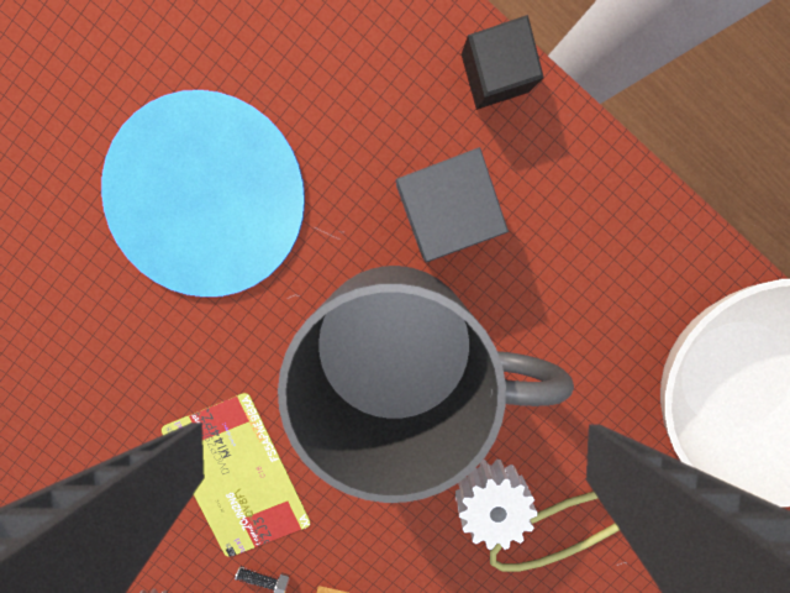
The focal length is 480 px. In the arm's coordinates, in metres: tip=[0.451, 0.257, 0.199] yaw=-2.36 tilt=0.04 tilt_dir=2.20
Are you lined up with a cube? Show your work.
Cube: pixel (452, 205)
Where the gripper would land: (397, 341)
Offset right in the image ≈ 0.024 m
Offset up in the image ≈ 0.069 m
Image right, in the arm's axes = (cos(yaw), sin(yaw)) = (cos(-2.36), sin(-2.36)) = (-0.710, -0.704)
Image up, in the arm's axes = (-sin(yaw), cos(yaw)) = (0.704, -0.710)
Move = offset right × image right + offset up × image up = 0.024 × (-0.710, -0.704) + 0.069 × (0.704, -0.710) = (0.032, -0.066) m
Target = tip + move = (0.451, 0.257) + (0.032, -0.066) = (0.483, 0.191) m
Length of the move = √(0.032² + (-0.066)²) = 0.073 m
Lined up (within 0.02 m)? 0.073 ≥ 0.02, so no
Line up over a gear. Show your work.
Gear: pixel (493, 493)
Where the gripper would land: (397, 341)
Offset right in the image ≈ 0.050 m
Offset up in the image ≈ -0.076 m
Image right, in the arm's axes = (cos(yaw), sin(yaw)) = (cos(-2.36), sin(-2.36)) = (-0.710, -0.704)
Image up, in the arm's axes = (-sin(yaw), cos(yaw)) = (0.704, -0.710)
Move = offset right × image right + offset up × image up = 0.050 × (-0.710, -0.704) + (-0.076) × (0.704, -0.710) = (-0.089, 0.019) m
Target = tip + move = (0.451, 0.257) + (-0.089, 0.019) = (0.362, 0.276) m
Length of the move = √((-0.089)² + 0.019²) = 0.091 m
Lined up before the move (within 0.02 m)? 0.091 ≥ 0.02, so no
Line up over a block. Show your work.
Block: pixel (501, 62)
Where the gripper would land: (397, 341)
Offset right in the image ≈ 0.045 m
Offset up in the image ≈ 0.132 m
Image right, in the arm's axes = (cos(yaw), sin(yaw)) = (cos(-2.36), sin(-2.36)) = (-0.710, -0.704)
Image up, in the arm's axes = (-sin(yaw), cos(yaw)) = (0.704, -0.710)
Move = offset right × image right + offset up × image up = 0.045 × (-0.710, -0.704) + 0.132 × (0.704, -0.710) = (0.061, -0.125) m
Target = tip + move = (0.451, 0.257) + (0.061, -0.125) = (0.512, 0.132) m
Length of the move = √(0.061² + (-0.125)²) = 0.139 m
Lined up before the move (within 0.02 m)? 0.139 ≥ 0.02, so no
